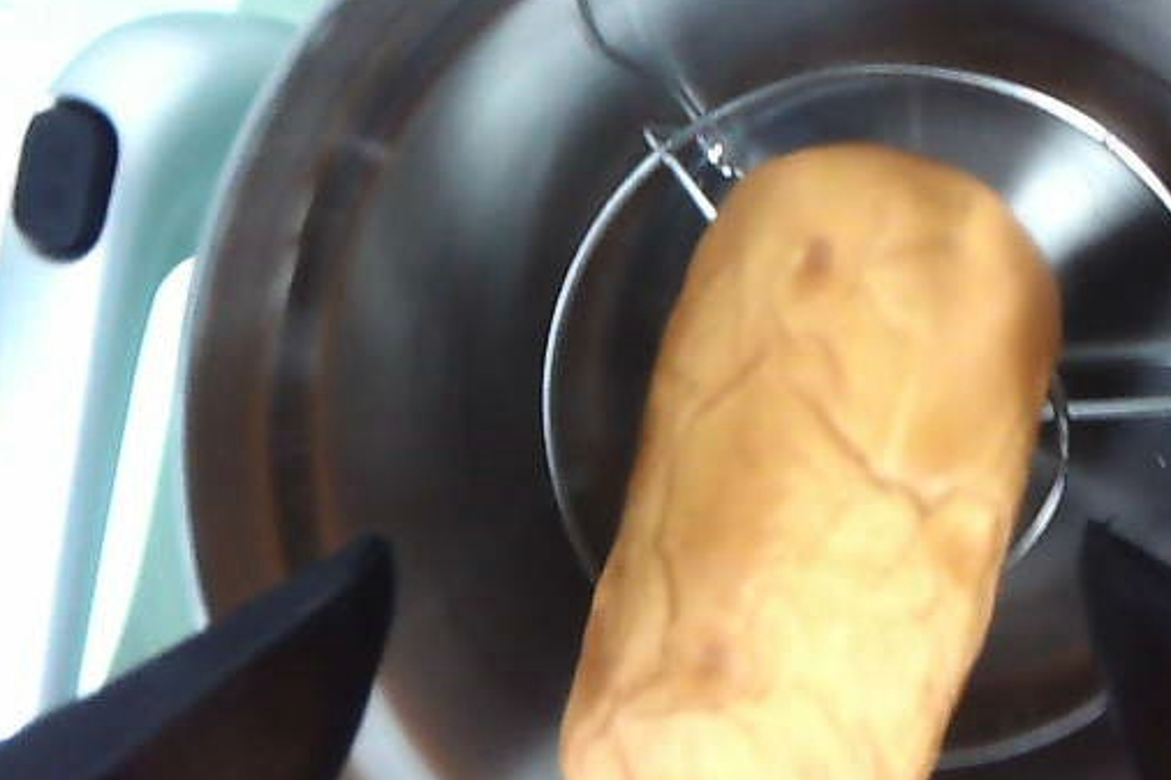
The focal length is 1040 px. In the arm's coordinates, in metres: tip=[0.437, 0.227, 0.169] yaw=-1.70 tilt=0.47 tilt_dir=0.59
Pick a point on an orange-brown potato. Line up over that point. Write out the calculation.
Orange-brown potato: pixel (815, 496)
Where the gripper would land: (744, 566)
Gap right in the picture ~ 0.011 m
Gap up in the picture ~ 0.011 m
Picture right, in the arm's axes = (cos(yaw), sin(yaw)) = (cos(-1.70), sin(-1.70)) = (-0.129, -0.992)
Picture up, in the arm's axes = (-sin(yaw), cos(yaw)) = (0.992, -0.129)
Move = gap right * picture right + gap up * picture up = 0.011 * (-0.129, -0.992) + 0.011 * (0.992, -0.129) = (0.009, -0.012) m
Target = tip + move = (0.437, 0.227) + (0.009, -0.012) = (0.446, 0.215) m
Length of the move = sqrt(0.009**2 + (-0.012)**2) = 0.015 m
Lined up before moving (within 0.02 m)? 0.015 < 0.02, so yes
